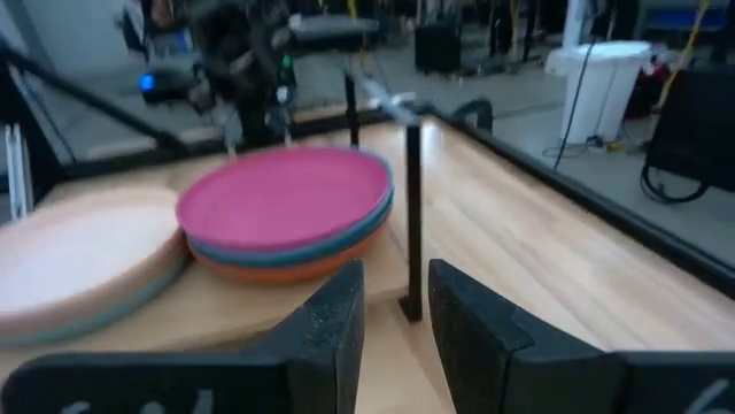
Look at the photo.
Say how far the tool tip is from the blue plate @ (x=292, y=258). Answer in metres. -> About 0.182 m.
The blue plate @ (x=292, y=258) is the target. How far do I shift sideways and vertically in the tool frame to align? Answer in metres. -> 0.066 m to the left, 0.076 m down.
